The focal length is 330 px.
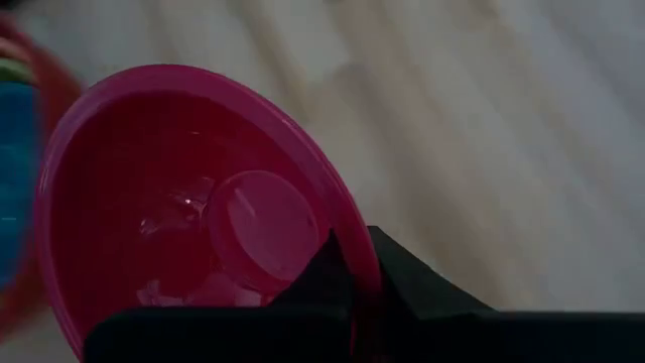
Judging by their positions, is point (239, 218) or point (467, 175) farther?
point (467, 175)

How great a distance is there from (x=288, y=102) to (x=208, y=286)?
166 mm

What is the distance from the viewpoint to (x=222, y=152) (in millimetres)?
124

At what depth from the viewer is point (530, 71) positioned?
0.21 meters

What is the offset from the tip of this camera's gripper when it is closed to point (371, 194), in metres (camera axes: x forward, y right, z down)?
(0.124, 0.022, -0.010)

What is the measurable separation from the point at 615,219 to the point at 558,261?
0.04 m

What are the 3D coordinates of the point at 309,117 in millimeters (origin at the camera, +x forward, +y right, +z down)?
(256, -12, -50)

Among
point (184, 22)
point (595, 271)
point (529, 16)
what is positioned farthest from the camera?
point (184, 22)

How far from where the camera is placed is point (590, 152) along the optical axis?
0.634 feet

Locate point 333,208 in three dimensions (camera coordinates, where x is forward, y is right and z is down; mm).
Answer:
(80, 2, 6)

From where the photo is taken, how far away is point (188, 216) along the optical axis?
14.2cm

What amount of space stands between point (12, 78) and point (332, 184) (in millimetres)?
316

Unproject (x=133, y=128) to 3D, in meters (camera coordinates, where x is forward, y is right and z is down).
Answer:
(0.118, -0.070, -0.019)

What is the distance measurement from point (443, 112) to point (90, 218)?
0.21 m

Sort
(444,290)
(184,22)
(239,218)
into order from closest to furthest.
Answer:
(444,290)
(239,218)
(184,22)

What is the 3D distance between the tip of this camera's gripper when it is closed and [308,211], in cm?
2.2

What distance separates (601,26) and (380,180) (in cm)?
16.4

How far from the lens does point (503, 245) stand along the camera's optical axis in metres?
0.20

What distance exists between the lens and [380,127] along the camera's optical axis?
236mm

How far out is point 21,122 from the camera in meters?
0.26

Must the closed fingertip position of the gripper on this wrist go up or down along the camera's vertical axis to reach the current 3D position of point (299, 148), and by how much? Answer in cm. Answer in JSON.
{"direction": "up", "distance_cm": 2.7}

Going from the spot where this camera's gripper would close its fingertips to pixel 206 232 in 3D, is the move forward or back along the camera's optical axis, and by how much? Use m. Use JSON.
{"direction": "forward", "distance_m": 0.033}

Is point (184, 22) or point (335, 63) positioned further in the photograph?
point (184, 22)

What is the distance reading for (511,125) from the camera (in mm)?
209

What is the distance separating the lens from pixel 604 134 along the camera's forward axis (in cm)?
19.2

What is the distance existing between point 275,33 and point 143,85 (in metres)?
0.20

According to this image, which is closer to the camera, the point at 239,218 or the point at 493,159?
the point at 239,218
